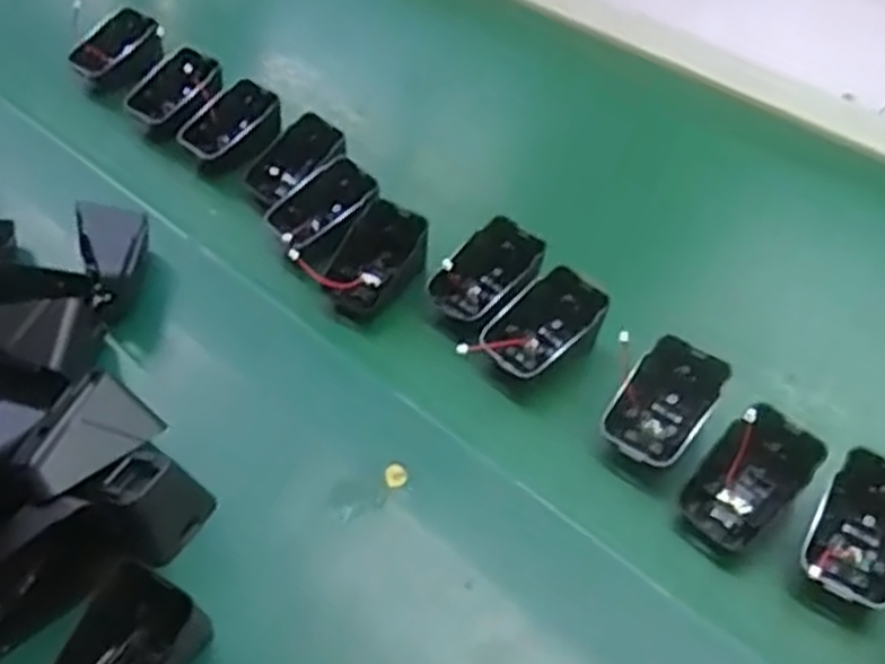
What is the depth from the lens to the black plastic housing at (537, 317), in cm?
49.7
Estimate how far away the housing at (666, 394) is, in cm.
46.2
